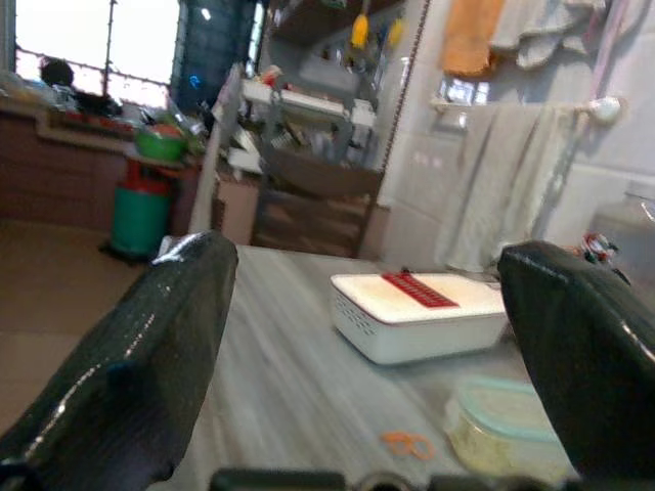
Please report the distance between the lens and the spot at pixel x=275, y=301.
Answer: ~0.471m
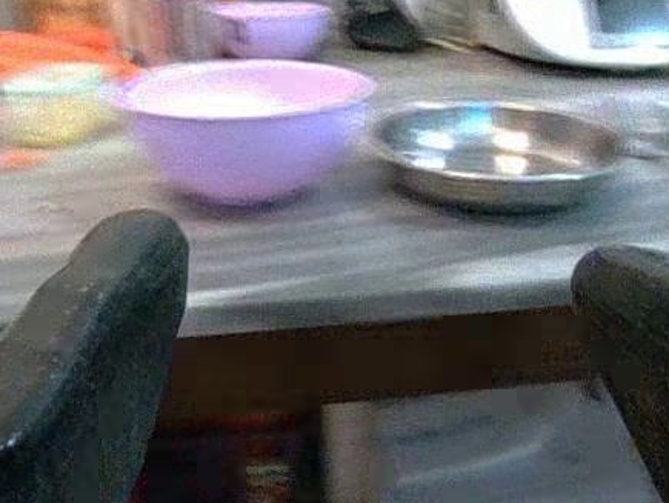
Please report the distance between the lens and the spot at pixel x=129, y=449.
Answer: ~0.081m
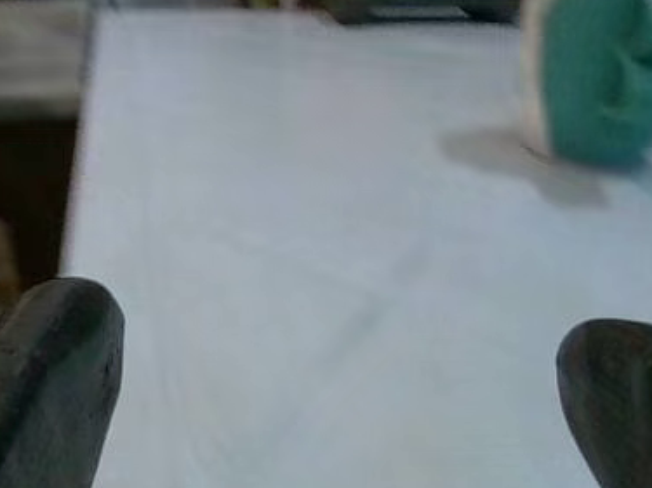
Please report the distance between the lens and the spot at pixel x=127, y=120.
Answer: ~0.385m
